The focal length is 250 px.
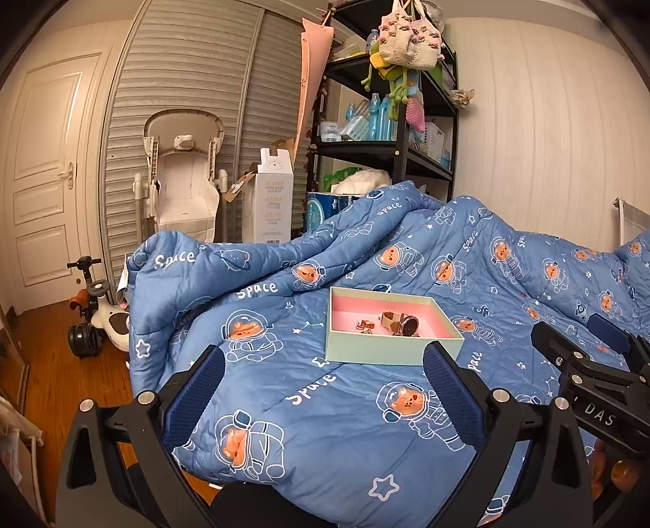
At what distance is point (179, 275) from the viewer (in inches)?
13.05

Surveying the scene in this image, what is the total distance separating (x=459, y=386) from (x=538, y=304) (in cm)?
69.8

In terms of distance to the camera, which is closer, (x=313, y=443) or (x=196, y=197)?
(x=313, y=443)

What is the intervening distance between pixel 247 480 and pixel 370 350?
0.736 ft

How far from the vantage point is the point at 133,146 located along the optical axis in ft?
3.000

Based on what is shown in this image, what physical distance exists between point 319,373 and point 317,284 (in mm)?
242

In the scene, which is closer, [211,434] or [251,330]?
[211,434]

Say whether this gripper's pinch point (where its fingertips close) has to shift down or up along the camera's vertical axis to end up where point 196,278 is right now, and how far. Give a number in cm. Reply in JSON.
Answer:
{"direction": "up", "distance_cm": 2.7}

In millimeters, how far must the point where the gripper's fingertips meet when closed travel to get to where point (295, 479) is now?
154

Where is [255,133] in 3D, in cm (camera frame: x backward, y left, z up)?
(-147.2, 47.6, 96.2)

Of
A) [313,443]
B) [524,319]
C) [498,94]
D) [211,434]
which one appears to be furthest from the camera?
[498,94]

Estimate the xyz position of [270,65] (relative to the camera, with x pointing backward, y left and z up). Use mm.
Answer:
(-1311, 391, 1512)

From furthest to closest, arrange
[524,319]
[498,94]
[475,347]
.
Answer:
[498,94] → [524,319] → [475,347]

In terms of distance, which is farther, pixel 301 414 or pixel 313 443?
pixel 301 414

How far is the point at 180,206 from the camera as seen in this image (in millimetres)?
1151

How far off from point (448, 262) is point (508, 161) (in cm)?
116.2

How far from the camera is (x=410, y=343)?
312 mm

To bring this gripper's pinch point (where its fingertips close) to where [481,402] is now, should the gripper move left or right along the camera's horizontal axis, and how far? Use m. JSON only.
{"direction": "right", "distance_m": 0.051}

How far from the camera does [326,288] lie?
21.03 inches

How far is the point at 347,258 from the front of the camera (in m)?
0.545

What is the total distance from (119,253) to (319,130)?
1.261 meters

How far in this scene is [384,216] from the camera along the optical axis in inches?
23.89

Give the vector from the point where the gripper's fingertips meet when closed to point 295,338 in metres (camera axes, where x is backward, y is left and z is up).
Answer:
(-0.220, 0.042, -0.060)

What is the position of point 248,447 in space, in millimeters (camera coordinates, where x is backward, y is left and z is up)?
(-195, 75, -172)

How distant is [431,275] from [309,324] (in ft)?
1.077

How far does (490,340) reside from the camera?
0.380 meters

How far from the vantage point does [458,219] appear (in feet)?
1.850
